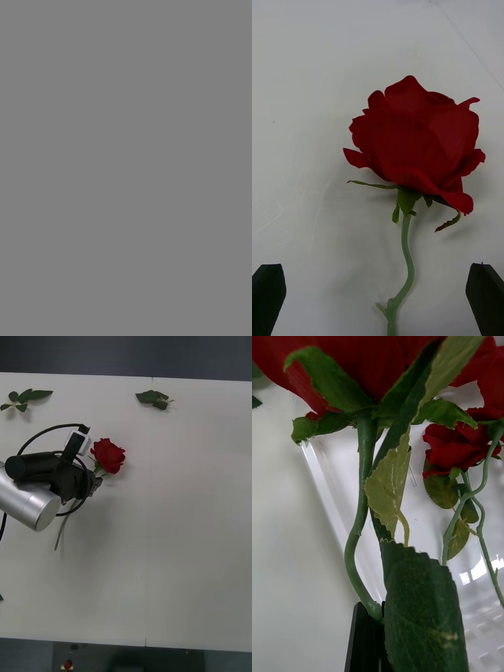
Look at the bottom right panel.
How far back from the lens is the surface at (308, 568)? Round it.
28 centimeters

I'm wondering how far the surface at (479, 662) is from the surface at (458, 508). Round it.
18 centimeters

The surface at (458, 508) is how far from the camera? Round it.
25 centimeters

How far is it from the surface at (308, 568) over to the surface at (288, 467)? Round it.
14 centimeters

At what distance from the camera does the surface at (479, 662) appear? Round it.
24 centimeters

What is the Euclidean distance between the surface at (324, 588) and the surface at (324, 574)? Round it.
2 centimeters

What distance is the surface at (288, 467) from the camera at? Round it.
27 centimeters

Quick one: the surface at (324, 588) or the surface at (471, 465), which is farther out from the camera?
the surface at (324, 588)

